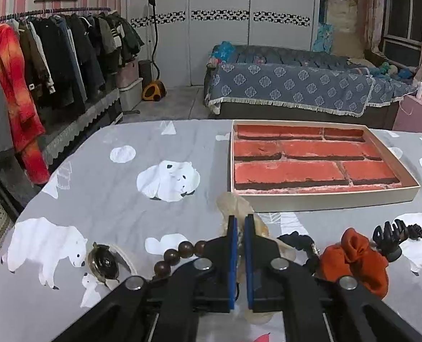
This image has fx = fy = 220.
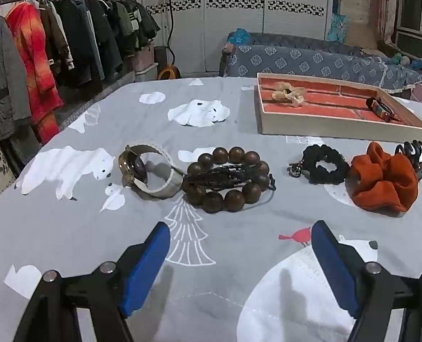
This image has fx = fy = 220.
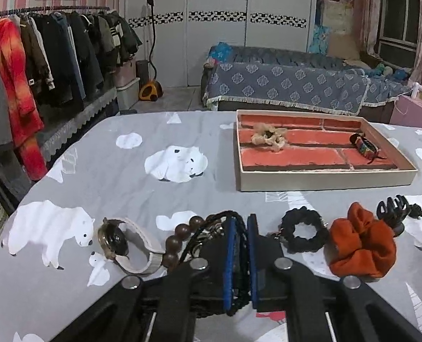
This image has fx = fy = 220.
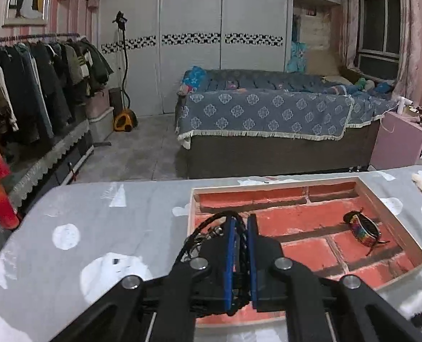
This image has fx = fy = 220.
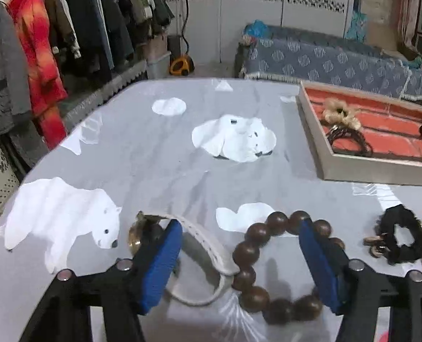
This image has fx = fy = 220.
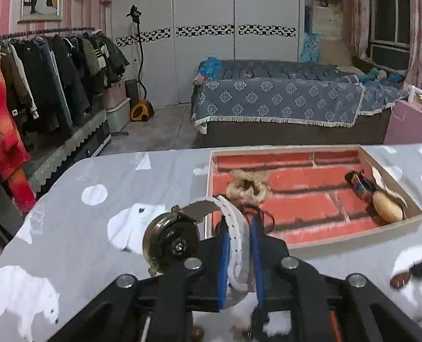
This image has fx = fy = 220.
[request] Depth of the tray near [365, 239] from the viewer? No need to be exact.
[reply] about 225 mm
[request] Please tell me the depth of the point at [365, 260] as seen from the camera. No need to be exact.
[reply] about 219 mm
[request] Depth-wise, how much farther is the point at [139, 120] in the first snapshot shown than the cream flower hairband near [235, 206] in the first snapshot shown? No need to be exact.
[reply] about 2339 mm
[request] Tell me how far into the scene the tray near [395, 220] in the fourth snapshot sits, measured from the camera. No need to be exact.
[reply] about 263 mm
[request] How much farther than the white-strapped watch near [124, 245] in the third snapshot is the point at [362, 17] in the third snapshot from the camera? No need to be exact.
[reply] about 2070 mm
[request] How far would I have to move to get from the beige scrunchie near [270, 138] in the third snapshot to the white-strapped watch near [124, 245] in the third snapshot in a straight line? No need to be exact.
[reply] about 297 mm
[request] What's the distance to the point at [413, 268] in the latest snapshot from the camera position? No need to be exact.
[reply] about 174 mm
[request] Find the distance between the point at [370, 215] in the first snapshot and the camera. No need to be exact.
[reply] about 265 mm
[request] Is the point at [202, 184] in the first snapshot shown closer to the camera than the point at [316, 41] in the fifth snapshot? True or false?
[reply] true
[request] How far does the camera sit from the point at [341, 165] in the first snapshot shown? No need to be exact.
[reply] about 370 mm
